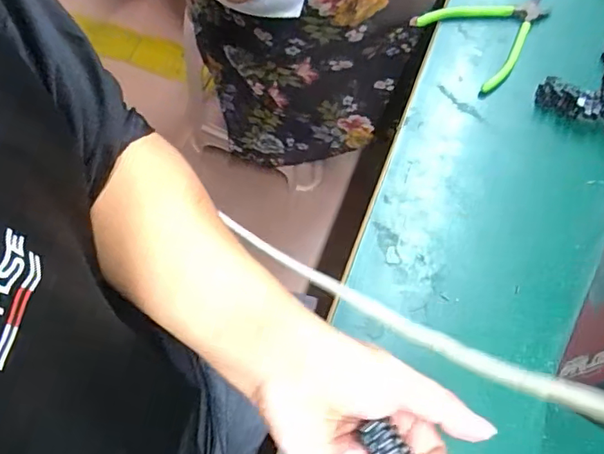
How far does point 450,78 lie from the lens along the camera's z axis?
51.0 cm

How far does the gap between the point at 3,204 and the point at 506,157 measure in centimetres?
41.3

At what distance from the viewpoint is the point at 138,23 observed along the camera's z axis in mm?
1419

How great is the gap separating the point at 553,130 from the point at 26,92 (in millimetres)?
444

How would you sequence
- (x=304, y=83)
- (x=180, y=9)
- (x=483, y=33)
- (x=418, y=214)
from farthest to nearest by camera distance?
(x=180, y=9)
(x=304, y=83)
(x=483, y=33)
(x=418, y=214)

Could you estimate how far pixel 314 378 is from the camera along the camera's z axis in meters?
0.302

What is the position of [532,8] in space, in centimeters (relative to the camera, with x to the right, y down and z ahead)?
(24.4, -23.1, 52.6)

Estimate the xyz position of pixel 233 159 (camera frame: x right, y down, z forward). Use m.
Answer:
(-0.164, -0.162, 1.233)

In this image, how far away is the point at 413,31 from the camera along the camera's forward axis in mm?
781

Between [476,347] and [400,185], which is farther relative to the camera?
[400,185]

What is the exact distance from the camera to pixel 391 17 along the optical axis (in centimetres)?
76.6

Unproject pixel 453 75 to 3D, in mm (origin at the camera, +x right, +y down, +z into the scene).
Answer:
(154, -154, 512)

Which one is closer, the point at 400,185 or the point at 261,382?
the point at 261,382

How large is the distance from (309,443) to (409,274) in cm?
17.5

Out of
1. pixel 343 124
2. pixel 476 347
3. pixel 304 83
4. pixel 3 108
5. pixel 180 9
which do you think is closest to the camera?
pixel 3 108

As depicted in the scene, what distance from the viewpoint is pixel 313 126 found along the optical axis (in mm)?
1050

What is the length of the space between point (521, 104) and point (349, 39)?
385 mm

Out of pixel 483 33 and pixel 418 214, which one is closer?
pixel 418 214

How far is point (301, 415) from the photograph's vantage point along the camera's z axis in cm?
30.3

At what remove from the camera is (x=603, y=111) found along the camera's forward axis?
0.462 metres

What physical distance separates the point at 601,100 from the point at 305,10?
0.454 metres

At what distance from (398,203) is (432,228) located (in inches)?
1.47

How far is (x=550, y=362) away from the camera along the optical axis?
0.395 meters
